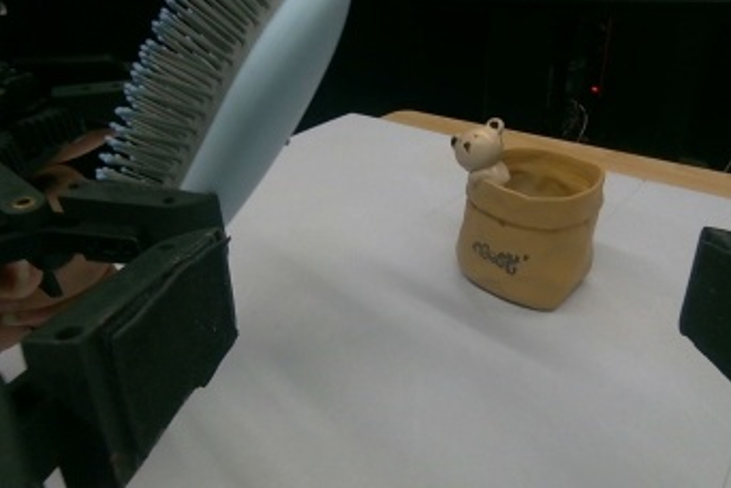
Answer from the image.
Prompt: Point to the tan bag-shaped pot, then give the depth in meters.
Response: 526,232, 0.252 meters

Prompt: Does the photo show a brush? Answer yes or no.
Response: yes

